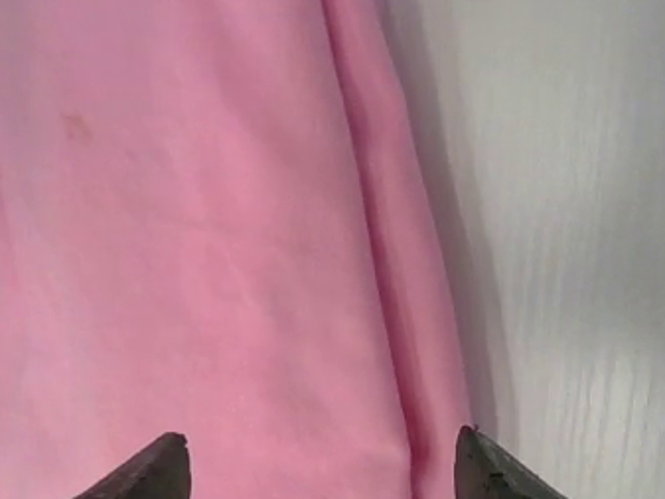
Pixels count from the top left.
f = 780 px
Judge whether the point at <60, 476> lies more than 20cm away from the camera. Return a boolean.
True

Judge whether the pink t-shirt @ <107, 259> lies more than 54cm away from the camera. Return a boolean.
False

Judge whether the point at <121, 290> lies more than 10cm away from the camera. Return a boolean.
True

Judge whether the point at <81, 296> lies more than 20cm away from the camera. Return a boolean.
True

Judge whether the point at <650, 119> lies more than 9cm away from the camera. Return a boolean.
True

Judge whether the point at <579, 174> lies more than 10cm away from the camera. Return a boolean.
True

